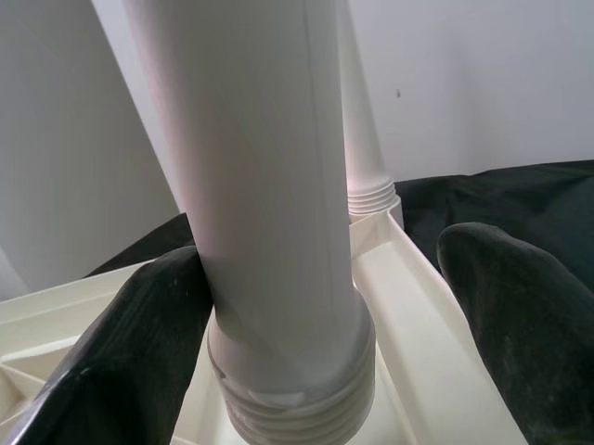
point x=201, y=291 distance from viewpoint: 85 millimetres
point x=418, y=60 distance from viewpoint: 424 millimetres
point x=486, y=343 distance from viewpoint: 76 millimetres
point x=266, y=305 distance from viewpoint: 82 millimetres
